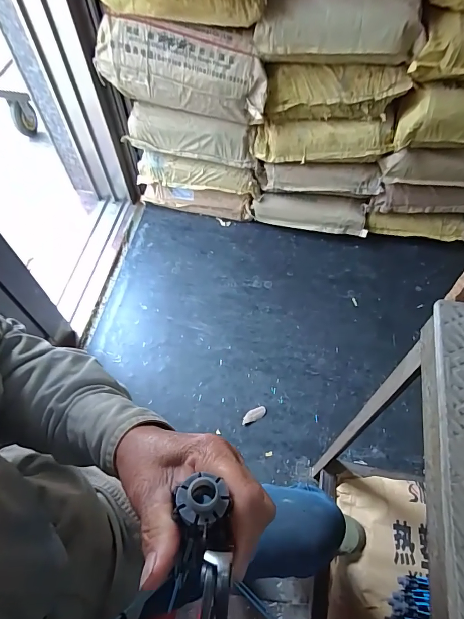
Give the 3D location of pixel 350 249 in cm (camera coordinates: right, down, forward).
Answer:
(44.9, -19.2, 139.4)

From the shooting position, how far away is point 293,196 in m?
1.349

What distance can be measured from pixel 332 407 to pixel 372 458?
0.609ft

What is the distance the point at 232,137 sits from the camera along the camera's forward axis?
4.175ft

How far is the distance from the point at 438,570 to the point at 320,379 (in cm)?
86.6

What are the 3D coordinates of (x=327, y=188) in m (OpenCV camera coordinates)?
(0.329, -0.370, 1.305)

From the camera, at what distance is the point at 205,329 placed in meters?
1.225

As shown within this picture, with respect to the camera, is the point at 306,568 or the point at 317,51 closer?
the point at 306,568

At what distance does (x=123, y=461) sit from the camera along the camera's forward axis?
0.222 metres

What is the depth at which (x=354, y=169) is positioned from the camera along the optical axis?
125.0cm

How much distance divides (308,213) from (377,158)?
0.269 metres

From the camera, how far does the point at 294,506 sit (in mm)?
425

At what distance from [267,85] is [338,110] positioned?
209mm

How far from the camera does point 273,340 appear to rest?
1.189 metres

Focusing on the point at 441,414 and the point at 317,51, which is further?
the point at 317,51

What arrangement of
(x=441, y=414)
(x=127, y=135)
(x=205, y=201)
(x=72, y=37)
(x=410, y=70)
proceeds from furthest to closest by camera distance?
(x=205, y=201)
(x=127, y=135)
(x=72, y=37)
(x=410, y=70)
(x=441, y=414)

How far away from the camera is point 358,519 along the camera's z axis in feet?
2.381

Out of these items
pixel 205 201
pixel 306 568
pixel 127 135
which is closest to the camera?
pixel 306 568

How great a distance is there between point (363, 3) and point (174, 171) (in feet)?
2.178

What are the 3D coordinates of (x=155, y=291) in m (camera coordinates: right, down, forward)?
(-0.250, -0.030, 1.313)

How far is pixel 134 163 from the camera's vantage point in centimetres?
137.8

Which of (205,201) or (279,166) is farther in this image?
(205,201)

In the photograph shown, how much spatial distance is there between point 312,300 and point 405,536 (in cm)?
78.5
